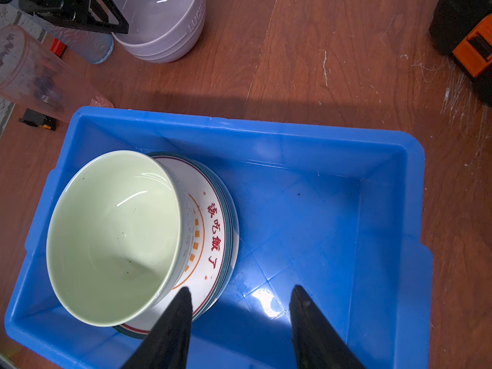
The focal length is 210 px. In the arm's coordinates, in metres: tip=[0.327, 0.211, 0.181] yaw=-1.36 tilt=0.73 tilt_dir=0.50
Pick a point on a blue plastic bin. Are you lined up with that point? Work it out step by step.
Blue plastic bin: at (325, 187)
Where the gripper would land if lowered straight down: (273, 256)
Offset right in the image ≈ 0.068 m
Offset up in the image ≈ 0.077 m
Image right, in the arm's axes = (cos(yaw), sin(yaw)) = (cos(-1.36), sin(-1.36)) = (0.209, -0.978)
Image up, in the arm's axes = (-sin(yaw), cos(yaw)) = (0.978, 0.209)
Move = offset right · image right + offset up · image up = 0.068 · (0.209, -0.978) + 0.077 · (0.978, 0.209) = (0.090, -0.050) m
Target = tip + move = (0.327, 0.211) + (0.090, -0.050) = (0.417, 0.161) m
Length of the move = √(0.090² + (-0.050)²) = 0.103 m
Lined up (within 0.02 m)? 0.103 ≥ 0.02, so no
